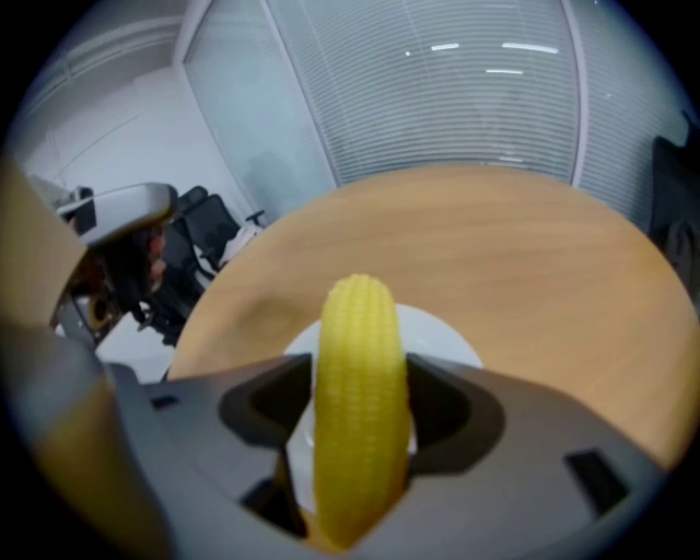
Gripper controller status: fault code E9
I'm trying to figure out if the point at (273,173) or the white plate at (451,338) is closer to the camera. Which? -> It's the white plate at (451,338).
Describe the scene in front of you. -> My gripper is holding a yellow corn cob above a white plate on a round wooden table. Behind the table are glass panels with blinds, and there are dark office chairs around the room. On the left, a hand is gripping a grey and black device.
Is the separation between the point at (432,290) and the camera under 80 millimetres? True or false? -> False.
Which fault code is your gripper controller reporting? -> The gripper controller is reporting fault code E9.
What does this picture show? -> It shows a gripper holding a corn cob over a plate on a round wooden table in an office-like room.
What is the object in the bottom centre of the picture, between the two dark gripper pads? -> It is a yellow corn cob.
